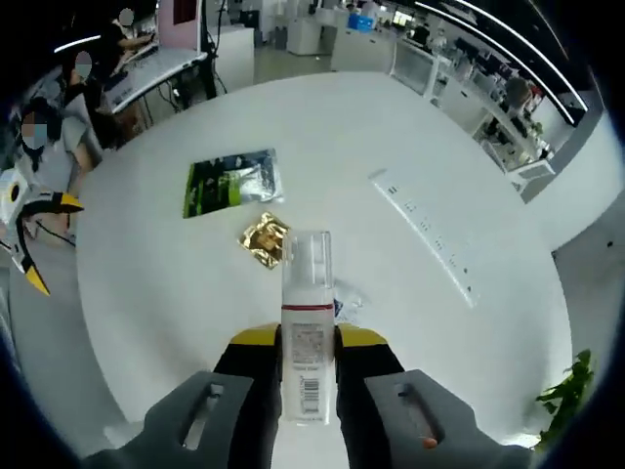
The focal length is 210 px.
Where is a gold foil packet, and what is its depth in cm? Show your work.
Position in the image: (264, 236)
Edges: (254, 255), (282, 223)
Size in the image = √((282 − 254)² + (255 − 223)²) = 43 px
Real size ≈ 5.9 cm
Depth = focal length × real size ÷ size in the image = 210 × 5.9 ÷ 43 = 28.8 cm
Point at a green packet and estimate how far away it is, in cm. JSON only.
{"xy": [235, 180], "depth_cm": 31.1}
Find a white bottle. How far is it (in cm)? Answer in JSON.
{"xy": [307, 261], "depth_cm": 11.1}
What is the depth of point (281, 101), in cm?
43.7
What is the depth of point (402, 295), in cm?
26.2
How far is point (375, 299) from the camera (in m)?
0.256
